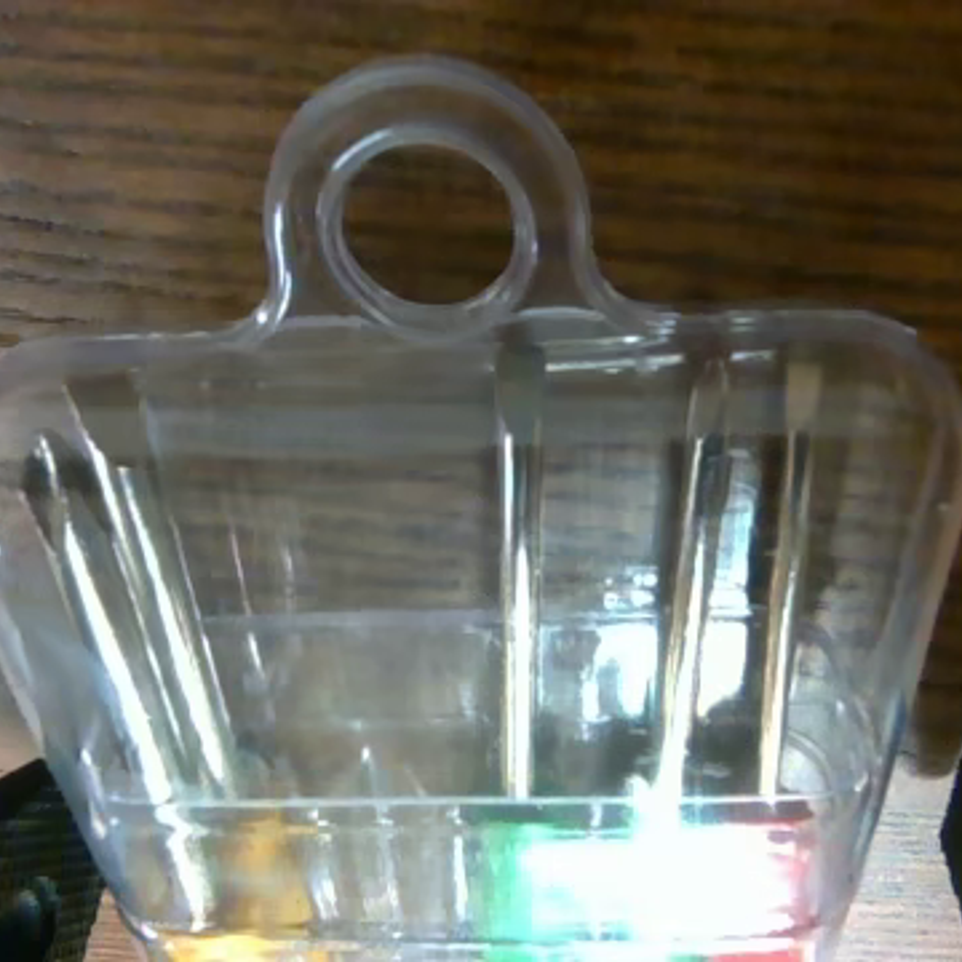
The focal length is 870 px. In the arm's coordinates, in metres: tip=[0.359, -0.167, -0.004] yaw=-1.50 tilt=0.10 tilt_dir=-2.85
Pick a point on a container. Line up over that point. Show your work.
Container: pixel (452, 578)
Spot straight below the gripper: (522, 796)
Gap right in the image: about -0.006 m
Gap up in the image: about 0.028 m
Image right, in the arm's axes = (cos(yaw), sin(yaw)) = (cos(-1.50), sin(-1.50)) = (0.071, -0.997)
Image up, in the arm's axes = (-sin(yaw), cos(yaw)) = (0.997, 0.071)
Move = gap right * image right + gap up * image up = -0.006 * (0.071, -0.997) + 0.028 * (0.997, 0.071) = (0.027, 0.008) m
Target = tip + move = (0.359, -0.167) + (0.027, 0.008) = (0.386, -0.159) m
Distance to move = sqrt(0.027^2 + 0.008^2) = 0.028 m
Lined up before the move (within 0.02 m)? 0.028 >= 0.02, so no
